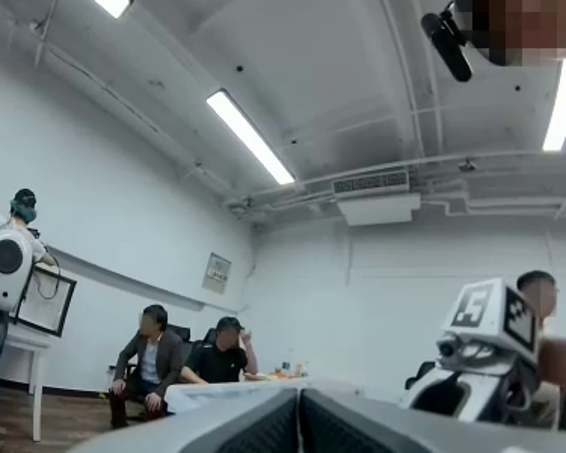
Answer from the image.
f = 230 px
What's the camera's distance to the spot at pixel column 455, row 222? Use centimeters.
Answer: 263.9 cm.
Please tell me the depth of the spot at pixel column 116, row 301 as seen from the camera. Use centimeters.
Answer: 221.5 cm.
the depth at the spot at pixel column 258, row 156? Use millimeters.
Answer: 2341 mm.
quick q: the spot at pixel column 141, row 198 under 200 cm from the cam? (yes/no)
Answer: No.
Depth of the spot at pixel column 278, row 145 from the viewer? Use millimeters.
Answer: 2835 mm.
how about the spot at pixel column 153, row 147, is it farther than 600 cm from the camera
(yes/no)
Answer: No.
